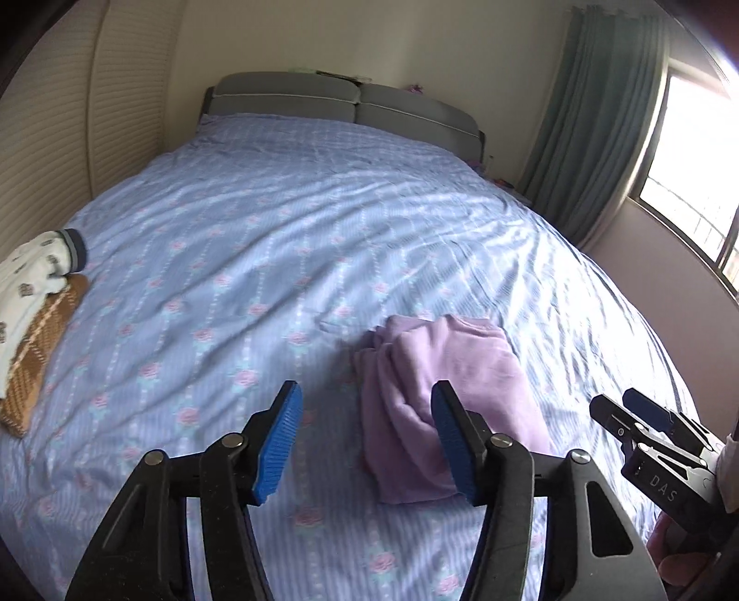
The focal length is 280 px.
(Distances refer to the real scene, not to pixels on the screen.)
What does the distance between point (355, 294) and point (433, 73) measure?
210.1cm

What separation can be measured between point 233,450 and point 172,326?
25.3cm

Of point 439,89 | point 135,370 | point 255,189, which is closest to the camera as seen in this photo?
point 135,370

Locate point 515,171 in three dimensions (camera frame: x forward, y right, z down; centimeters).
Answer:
(201.9, 131.7, -125.5)

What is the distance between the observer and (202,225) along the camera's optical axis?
0.397 meters

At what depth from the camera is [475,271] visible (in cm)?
46.7

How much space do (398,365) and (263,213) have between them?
0.380 m

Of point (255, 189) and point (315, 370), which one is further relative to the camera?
point (255, 189)

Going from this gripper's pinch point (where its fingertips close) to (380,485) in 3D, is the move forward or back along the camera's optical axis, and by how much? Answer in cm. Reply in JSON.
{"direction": "forward", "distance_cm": 5.9}

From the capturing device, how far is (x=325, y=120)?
122.8cm

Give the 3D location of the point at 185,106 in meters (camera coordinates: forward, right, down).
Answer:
(1.287, -1.267, -1.460)

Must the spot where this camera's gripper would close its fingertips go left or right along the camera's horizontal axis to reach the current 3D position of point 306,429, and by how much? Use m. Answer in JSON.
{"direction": "left", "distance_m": 0.050}

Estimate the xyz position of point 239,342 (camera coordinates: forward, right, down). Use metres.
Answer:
(0.257, -0.122, 0.028)

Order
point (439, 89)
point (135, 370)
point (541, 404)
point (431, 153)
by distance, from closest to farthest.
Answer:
point (135, 370)
point (541, 404)
point (431, 153)
point (439, 89)

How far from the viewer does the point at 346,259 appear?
1.276 feet

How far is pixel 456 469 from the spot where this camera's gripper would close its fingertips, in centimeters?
6.3

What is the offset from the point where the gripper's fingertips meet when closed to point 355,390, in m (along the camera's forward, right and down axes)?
(0.130, -0.009, 0.038)

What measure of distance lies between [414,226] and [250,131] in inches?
39.97

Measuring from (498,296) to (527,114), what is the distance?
7.656ft

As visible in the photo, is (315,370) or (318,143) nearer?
(315,370)

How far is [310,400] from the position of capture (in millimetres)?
243

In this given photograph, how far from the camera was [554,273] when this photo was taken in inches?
23.58

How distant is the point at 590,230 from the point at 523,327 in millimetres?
1650

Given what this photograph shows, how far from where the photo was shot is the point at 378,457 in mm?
197

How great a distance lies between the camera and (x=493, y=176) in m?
2.059

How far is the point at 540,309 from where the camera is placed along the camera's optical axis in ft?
1.453

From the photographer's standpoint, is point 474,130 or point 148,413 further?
point 474,130
